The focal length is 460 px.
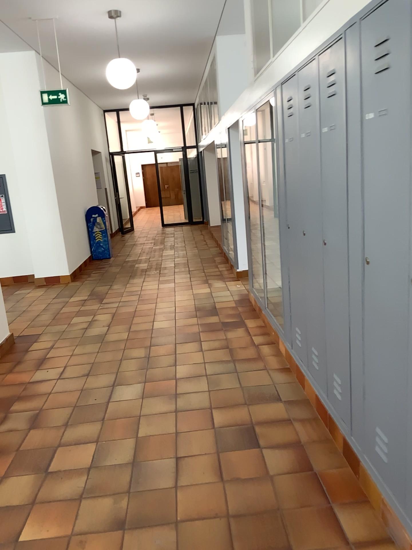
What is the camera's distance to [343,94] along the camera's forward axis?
209cm

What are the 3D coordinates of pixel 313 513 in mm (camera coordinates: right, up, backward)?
(509, -1147, -2143)

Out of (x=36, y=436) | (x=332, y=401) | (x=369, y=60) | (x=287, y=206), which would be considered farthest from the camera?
(x=287, y=206)

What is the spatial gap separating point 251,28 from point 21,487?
13.5ft

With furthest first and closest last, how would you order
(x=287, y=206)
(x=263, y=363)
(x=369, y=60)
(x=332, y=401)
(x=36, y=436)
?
(x=263, y=363)
(x=287, y=206)
(x=36, y=436)
(x=332, y=401)
(x=369, y=60)

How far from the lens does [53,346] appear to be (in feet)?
14.9

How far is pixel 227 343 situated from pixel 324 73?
2.62 meters

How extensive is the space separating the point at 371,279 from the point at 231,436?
4.59ft

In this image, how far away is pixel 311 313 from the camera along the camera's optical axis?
2994 millimetres

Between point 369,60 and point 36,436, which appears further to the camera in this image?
point 36,436

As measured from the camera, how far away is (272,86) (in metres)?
3.38

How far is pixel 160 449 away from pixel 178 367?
1.15 meters

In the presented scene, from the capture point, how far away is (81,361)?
13.6 feet

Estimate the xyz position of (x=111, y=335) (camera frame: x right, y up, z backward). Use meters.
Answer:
(-0.97, -0.69, -4.73)

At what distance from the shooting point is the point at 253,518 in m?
2.15

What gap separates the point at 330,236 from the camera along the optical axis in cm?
245

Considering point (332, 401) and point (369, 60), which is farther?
point (332, 401)

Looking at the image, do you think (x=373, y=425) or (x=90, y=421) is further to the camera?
(x=90, y=421)

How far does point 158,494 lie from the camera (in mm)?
2357

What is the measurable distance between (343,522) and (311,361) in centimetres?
117

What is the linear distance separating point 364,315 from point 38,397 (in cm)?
257

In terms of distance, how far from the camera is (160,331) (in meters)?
4.75

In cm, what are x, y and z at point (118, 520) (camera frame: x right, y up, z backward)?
(-42, -122, -221)
